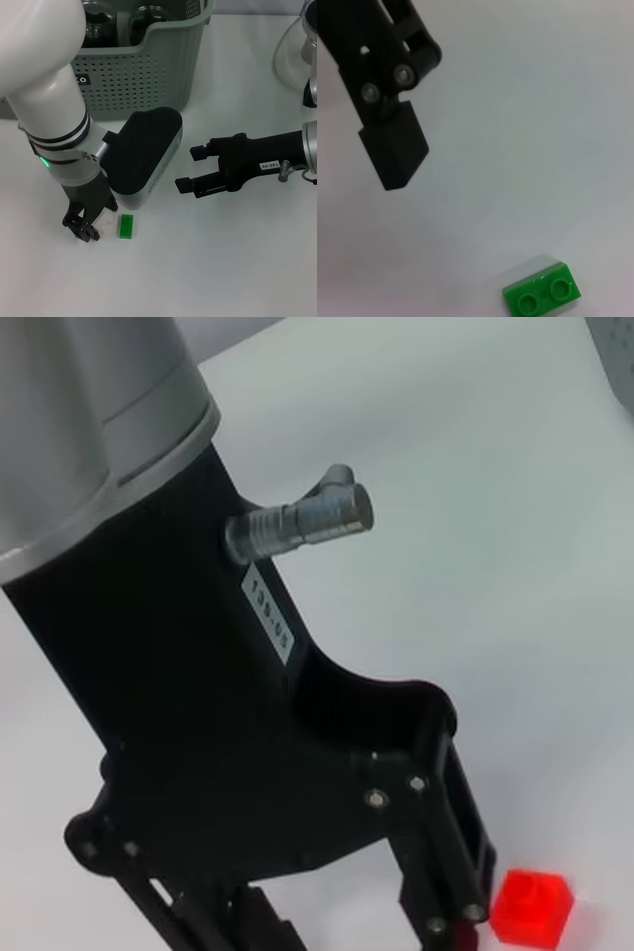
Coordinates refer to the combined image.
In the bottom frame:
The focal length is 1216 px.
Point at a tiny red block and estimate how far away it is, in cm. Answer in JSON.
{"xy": [532, 907], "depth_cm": 29.7}
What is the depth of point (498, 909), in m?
0.301
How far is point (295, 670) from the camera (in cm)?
23.6
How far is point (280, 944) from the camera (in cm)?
29.0
